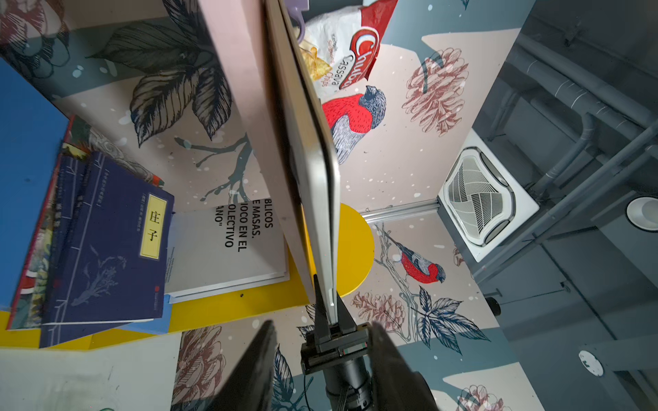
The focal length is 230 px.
Measured from the camera, point (352, 231) is 470 mm away.
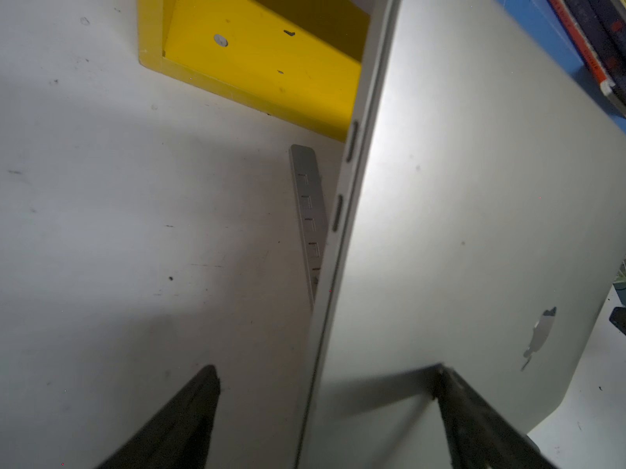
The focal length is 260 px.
Measured from the camera, point (32, 412) is 106 mm away.
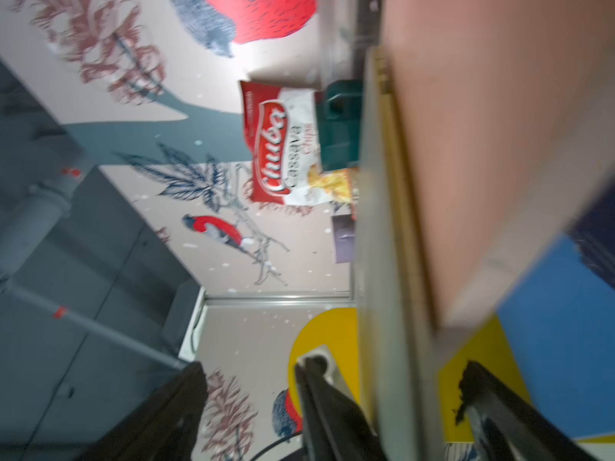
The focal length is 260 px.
Measured from the camera, point (263, 218) is 663 mm away.
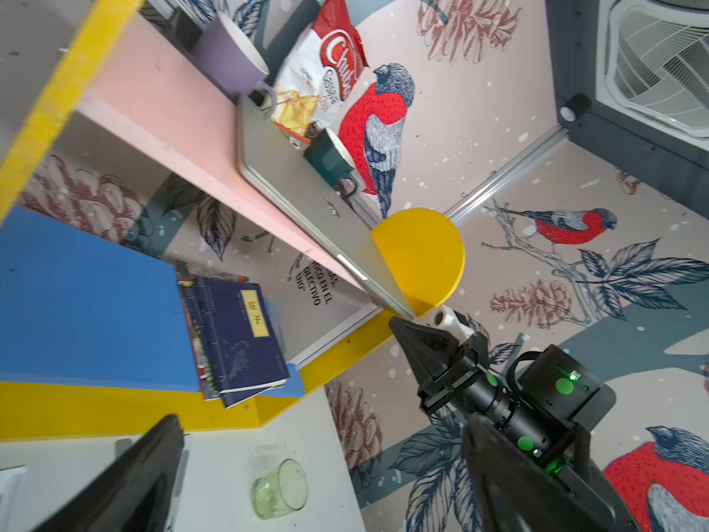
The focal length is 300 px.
Measured from the camera, point (58, 106) is 131 mm away.
